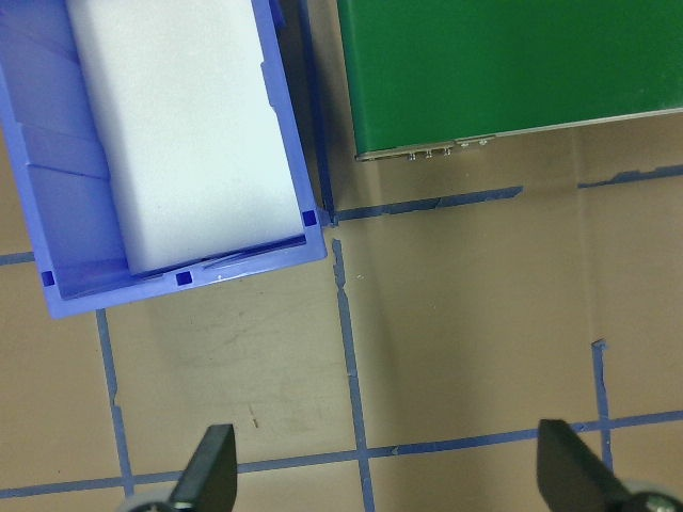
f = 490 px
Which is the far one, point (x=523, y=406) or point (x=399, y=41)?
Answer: Measured from the camera, the farther of point (x=523, y=406) and point (x=399, y=41) is point (x=523, y=406).
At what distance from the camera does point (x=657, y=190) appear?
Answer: The depth of point (x=657, y=190) is 47.1 cm.
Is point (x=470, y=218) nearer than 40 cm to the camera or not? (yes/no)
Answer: no
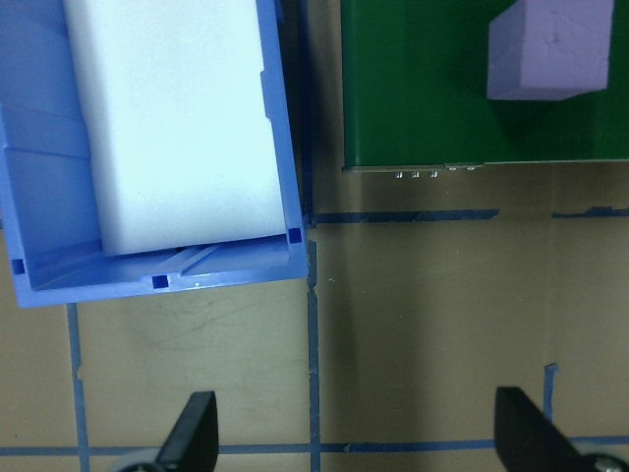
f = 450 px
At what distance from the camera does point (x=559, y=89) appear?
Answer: The depth of point (x=559, y=89) is 31.6 cm.
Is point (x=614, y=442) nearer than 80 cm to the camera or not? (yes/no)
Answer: yes
